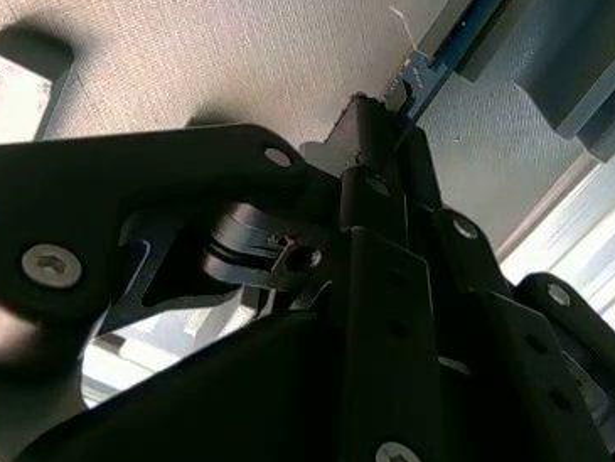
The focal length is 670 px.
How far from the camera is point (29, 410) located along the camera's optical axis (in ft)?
0.245

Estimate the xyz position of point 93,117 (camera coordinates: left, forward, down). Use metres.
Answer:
(0.053, 0.165, -0.028)

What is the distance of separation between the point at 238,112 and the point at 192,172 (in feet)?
0.206

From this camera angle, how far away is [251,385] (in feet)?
0.255

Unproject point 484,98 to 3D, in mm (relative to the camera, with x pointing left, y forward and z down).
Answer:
(-43, 160, -32)

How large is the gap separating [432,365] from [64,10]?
117mm

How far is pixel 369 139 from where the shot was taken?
0.469ft

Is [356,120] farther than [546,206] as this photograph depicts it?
No

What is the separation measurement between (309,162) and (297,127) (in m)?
0.035

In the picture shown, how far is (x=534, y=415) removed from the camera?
83mm

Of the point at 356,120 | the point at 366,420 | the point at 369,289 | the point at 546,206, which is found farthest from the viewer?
the point at 546,206

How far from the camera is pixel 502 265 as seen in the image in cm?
19.3

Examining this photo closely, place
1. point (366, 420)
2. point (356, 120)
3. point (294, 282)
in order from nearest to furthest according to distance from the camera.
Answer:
1. point (366, 420)
2. point (294, 282)
3. point (356, 120)

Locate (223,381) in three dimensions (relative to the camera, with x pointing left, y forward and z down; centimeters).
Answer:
(0.9, 7.6, 1.7)

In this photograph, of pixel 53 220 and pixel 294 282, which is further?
pixel 294 282

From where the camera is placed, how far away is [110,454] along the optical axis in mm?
63

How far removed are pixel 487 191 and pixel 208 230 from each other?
0.293ft

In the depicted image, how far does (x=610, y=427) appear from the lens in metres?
0.107

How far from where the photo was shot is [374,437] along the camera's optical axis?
7.0cm

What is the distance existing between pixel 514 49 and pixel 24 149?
0.111m

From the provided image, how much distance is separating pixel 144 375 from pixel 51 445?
6.50 inches

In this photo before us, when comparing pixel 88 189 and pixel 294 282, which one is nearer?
pixel 88 189

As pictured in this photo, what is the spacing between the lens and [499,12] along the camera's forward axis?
12.6 cm
